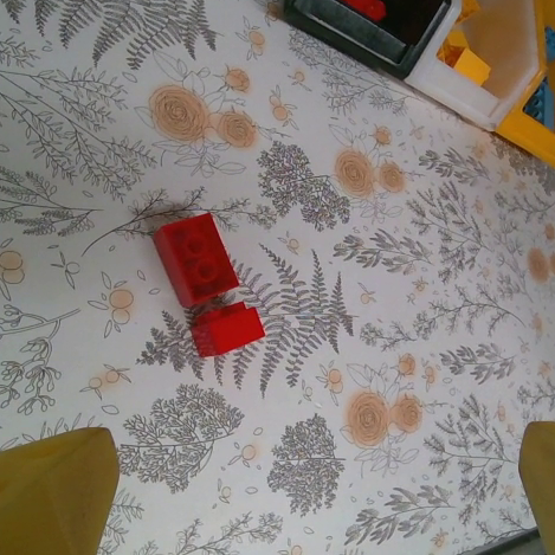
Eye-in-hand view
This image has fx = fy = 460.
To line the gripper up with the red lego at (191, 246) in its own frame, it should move 7.1 cm to the left and 3.0 cm down.
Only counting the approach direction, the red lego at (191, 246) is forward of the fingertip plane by 18.0 cm.
